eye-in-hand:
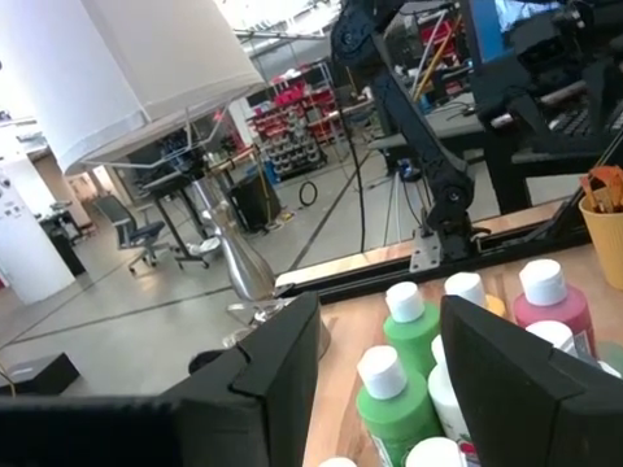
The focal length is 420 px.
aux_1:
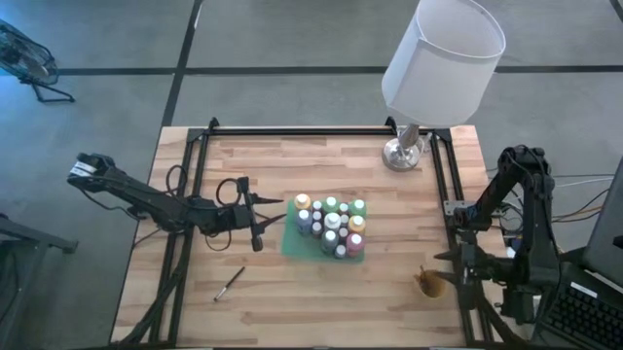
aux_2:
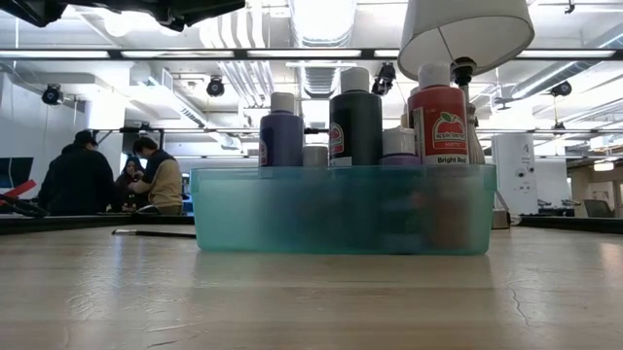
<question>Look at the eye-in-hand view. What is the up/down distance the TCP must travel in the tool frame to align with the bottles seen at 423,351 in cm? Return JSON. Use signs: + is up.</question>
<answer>{"up_cm": -14.1}</answer>
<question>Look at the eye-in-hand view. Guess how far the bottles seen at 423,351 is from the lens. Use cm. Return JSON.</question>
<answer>{"result_cm": 32.9}</answer>
